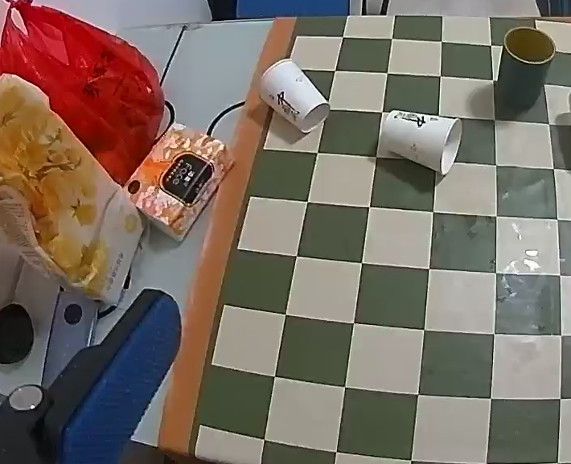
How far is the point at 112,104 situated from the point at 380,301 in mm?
450

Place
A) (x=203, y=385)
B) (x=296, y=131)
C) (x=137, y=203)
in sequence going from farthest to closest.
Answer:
(x=296, y=131) → (x=137, y=203) → (x=203, y=385)

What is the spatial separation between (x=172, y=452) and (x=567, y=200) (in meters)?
0.60

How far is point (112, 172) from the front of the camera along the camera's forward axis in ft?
2.22

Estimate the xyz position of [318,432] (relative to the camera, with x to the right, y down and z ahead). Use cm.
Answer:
(2.9, 23.0, 53.3)

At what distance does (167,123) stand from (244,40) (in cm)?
20.3

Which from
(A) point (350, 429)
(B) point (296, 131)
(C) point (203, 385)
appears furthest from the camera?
(B) point (296, 131)

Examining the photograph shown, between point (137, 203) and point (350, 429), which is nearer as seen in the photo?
point (350, 429)

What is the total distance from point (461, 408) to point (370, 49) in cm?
55.7

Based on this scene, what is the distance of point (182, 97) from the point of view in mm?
787

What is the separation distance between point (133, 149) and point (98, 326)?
0.26 m

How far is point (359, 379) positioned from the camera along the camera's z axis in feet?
1.80

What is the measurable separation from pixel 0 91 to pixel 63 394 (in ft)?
1.39

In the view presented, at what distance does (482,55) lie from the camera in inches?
27.53

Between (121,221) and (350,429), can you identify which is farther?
(121,221)

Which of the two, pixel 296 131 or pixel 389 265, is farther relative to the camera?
pixel 296 131

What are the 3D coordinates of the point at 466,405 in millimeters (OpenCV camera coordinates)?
(193, 203, 507)

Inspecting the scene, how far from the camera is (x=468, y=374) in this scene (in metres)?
0.52

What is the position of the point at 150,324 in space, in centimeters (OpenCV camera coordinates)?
(-3.3, 2.3, 11.6)

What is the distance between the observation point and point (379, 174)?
2.137 ft

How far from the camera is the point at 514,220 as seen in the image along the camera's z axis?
1.909ft

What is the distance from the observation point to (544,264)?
1.804 feet

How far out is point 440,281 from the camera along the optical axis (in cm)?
57.4
